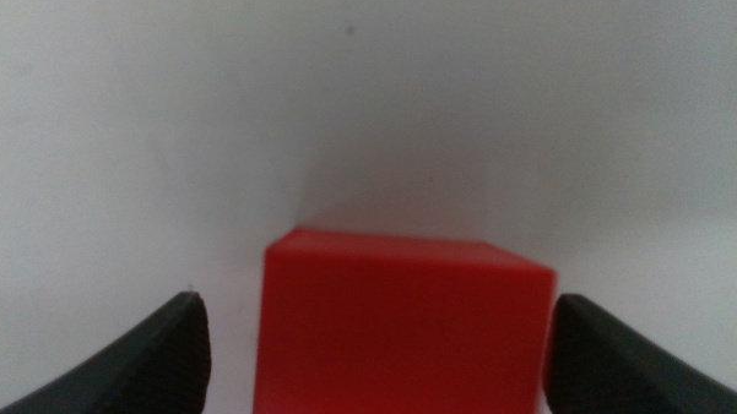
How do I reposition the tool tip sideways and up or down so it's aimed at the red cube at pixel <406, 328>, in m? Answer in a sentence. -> Jog 0.006 metres to the right and 0.012 metres up.
